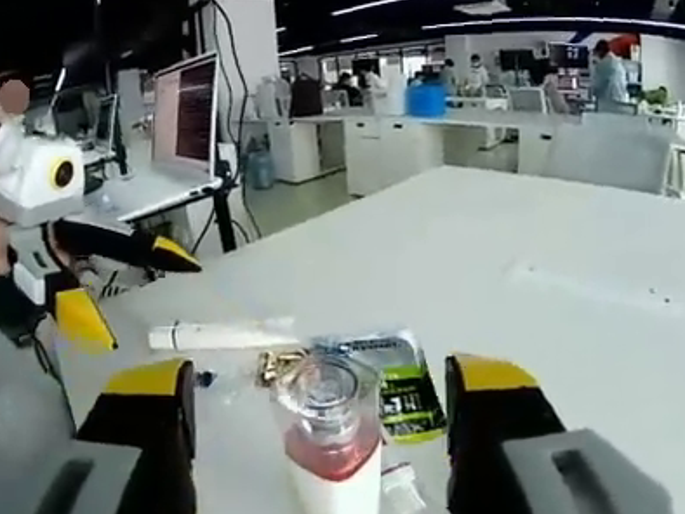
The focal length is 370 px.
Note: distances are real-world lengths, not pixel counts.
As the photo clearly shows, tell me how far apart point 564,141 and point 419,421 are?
1107mm

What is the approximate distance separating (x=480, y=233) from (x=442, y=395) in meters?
0.40

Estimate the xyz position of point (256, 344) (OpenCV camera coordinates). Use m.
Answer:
(-0.099, 0.105, 0.414)

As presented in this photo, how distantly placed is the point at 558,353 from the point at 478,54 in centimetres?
543.0

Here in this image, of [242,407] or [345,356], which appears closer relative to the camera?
[242,407]

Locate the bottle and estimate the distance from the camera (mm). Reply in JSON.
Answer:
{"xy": [331, 466], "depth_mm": 145}

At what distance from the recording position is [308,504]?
0.563 ft

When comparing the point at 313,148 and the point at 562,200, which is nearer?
the point at 562,200

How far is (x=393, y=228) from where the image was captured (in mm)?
716

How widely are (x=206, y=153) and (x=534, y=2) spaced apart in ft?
18.54

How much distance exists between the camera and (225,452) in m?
0.28

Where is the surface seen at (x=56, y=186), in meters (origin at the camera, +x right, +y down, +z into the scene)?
(-0.219, -0.045, 0.215)

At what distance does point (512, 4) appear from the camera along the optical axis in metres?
4.04

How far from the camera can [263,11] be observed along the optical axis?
3.92 m

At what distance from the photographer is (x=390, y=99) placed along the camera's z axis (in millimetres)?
2776

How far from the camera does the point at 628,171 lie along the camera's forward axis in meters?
0.85

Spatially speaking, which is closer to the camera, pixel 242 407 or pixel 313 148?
pixel 242 407

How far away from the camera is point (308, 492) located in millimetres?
161
